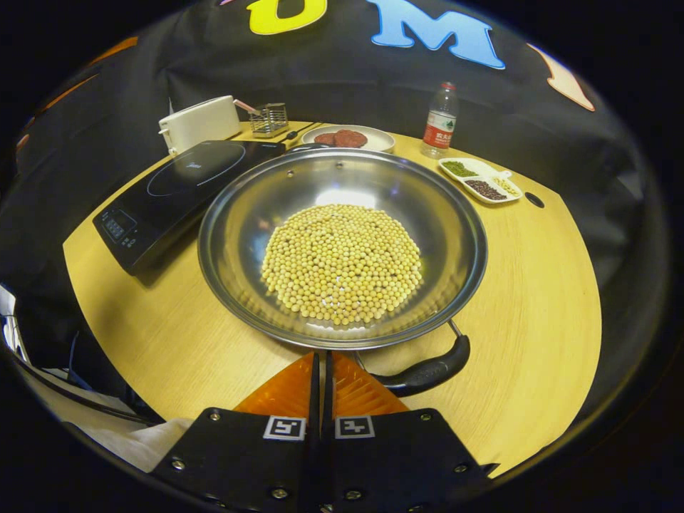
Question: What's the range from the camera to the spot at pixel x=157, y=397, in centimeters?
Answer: 13.0

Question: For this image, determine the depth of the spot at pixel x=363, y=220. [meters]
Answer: 0.269

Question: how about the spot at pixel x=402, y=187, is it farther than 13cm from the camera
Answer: yes

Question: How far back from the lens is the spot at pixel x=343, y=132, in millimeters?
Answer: 466

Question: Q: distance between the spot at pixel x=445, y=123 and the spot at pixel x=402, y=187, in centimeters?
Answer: 29.7

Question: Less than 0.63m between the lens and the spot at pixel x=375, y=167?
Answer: yes

